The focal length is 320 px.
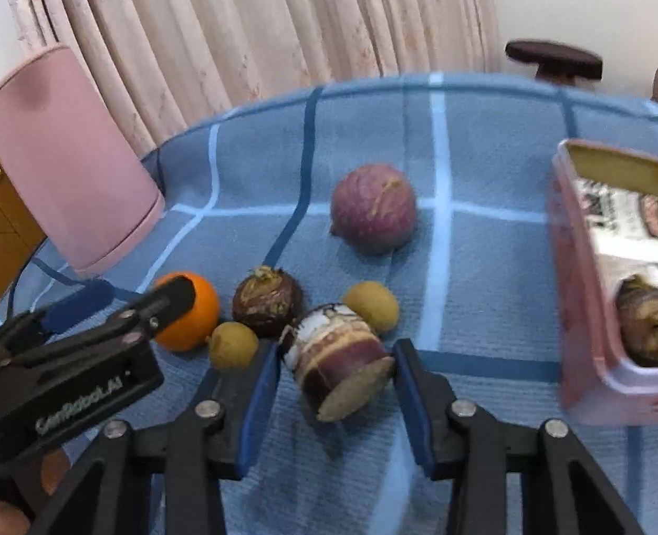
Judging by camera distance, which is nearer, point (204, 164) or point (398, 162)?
point (398, 162)

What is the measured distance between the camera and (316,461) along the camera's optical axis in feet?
0.373

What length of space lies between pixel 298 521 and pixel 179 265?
195 mm

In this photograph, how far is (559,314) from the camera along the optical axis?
12.8 centimetres

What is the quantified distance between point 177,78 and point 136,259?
2.603ft

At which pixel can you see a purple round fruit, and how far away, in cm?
(373, 207), 15.6 cm

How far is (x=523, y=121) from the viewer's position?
0.607 feet

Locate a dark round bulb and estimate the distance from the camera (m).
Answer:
[267, 301], 0.157 m

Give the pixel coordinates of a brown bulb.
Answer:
(649, 321)

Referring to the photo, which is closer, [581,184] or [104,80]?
[581,184]

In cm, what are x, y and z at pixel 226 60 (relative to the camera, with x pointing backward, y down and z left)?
(-83.0, -65.6, 32.9)

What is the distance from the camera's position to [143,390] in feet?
0.292

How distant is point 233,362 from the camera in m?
0.140

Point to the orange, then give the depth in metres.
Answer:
[196, 309], 0.158 metres

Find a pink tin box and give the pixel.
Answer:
[584,379]

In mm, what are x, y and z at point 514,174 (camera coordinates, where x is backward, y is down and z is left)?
(-188, -64, -127)

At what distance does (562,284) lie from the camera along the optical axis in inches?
5.08

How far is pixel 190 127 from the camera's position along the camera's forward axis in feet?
1.028

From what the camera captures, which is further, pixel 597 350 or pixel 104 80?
pixel 104 80

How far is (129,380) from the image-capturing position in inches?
3.41

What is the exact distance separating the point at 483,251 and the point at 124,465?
0.182 metres

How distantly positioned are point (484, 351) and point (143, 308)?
14.9 centimetres
